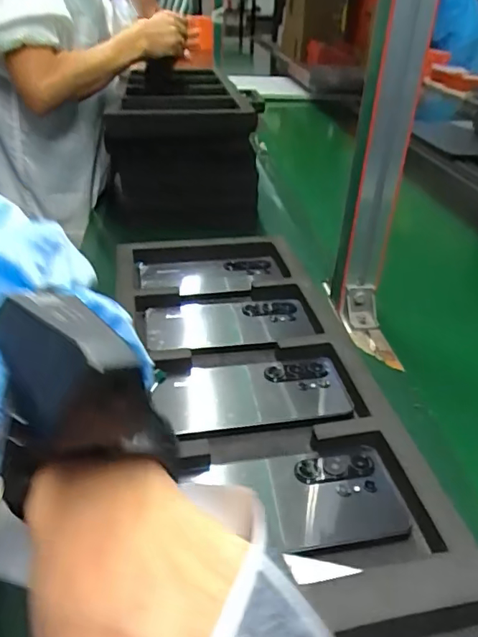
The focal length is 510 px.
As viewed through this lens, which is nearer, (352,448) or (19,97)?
(352,448)

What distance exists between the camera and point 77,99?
729mm

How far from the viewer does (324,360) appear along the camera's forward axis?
0.476 metres

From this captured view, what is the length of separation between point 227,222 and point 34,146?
1.069ft

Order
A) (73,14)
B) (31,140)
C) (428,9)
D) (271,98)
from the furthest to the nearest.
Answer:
(271,98) > (31,140) > (73,14) > (428,9)

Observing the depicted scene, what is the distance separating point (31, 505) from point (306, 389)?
1.010 ft

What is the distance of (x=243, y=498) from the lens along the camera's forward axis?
19.1cm

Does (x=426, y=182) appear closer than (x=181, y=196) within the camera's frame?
No

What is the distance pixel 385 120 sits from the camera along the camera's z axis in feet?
2.243

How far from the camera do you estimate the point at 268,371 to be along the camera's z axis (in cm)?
45.9

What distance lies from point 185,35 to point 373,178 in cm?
38.9

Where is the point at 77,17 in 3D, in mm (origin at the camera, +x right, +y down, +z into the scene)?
(-229, -425, 718)

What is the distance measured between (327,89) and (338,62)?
757 millimetres

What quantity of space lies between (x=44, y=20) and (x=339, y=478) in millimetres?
653

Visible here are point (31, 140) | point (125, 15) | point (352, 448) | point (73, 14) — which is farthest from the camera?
point (125, 15)

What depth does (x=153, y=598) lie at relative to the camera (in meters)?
0.144

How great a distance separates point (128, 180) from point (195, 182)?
11.5 centimetres

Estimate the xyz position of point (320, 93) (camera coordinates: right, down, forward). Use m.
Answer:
(0.306, -0.845, 1.907)

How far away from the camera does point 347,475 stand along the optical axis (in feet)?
1.204

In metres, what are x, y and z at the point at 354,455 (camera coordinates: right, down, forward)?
(0.087, 0.104, 0.383)

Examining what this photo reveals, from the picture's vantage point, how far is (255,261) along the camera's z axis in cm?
64.9

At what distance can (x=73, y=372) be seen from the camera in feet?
0.483

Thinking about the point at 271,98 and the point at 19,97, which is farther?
the point at 271,98
